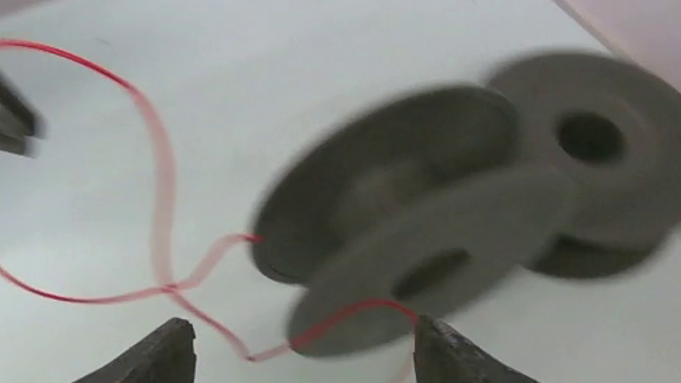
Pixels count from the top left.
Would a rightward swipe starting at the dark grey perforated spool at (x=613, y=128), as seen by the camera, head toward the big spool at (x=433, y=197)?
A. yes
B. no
B
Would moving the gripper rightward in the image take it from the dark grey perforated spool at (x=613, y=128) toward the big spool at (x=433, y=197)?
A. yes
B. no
B
